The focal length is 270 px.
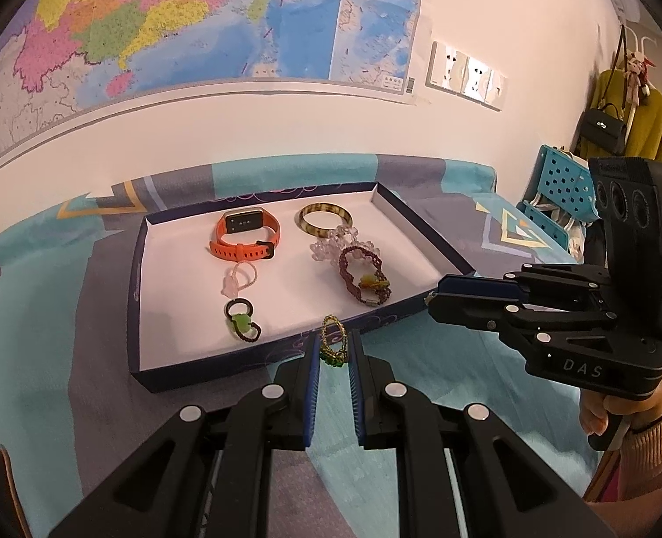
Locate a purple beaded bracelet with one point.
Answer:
(363, 278)

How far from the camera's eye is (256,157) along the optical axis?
1.115ft

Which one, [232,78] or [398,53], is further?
[398,53]

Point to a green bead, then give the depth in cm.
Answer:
[241,322], 18.6 cm

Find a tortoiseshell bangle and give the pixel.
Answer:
(325, 219)

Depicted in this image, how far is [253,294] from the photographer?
0.22 metres

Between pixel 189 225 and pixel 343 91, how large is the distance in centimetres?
27.5

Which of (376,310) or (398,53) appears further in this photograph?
(398,53)

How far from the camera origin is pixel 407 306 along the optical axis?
8.20 inches

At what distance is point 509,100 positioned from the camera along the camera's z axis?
17.36 inches

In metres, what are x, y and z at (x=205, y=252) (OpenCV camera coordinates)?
(-0.125, -0.016, 0.247)

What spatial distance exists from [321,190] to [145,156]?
0.24 metres

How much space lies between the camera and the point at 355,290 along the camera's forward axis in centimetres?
23.7

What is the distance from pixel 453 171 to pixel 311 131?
316mm

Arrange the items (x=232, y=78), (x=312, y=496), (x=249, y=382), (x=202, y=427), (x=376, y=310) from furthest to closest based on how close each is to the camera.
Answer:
(x=232, y=78) > (x=376, y=310) > (x=249, y=382) > (x=312, y=496) > (x=202, y=427)

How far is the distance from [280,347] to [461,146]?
540 millimetres

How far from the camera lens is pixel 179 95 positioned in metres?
0.24

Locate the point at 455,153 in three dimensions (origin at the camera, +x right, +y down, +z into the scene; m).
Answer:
(0.262, -0.244, 0.490)

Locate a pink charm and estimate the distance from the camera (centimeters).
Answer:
(238,281), 22.9 centimeters

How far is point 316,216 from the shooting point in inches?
12.60

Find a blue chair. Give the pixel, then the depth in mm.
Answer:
[557,192], 615 mm

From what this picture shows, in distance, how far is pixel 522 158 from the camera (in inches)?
23.94

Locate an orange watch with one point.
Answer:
(245, 237)
